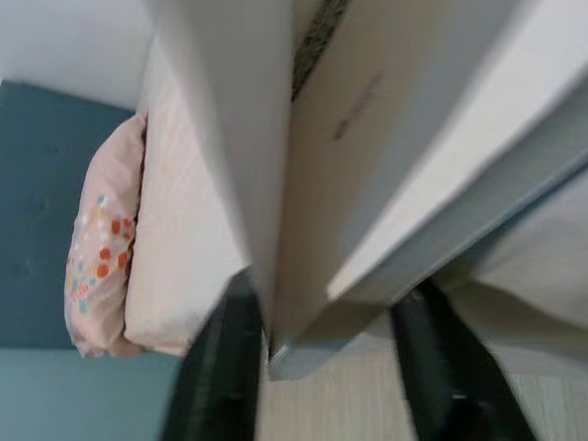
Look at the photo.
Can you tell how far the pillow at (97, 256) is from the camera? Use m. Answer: 0.981 metres, roughly.
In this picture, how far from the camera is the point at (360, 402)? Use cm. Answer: Somewhere near 72.8 centimetres.
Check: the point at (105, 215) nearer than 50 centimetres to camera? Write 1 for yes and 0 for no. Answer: 0
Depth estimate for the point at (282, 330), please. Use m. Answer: About 0.092 metres from the camera.
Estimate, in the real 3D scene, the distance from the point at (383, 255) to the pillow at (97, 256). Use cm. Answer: Straight line: 103.9 centimetres.
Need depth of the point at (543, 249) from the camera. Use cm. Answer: About 8.2 centimetres.
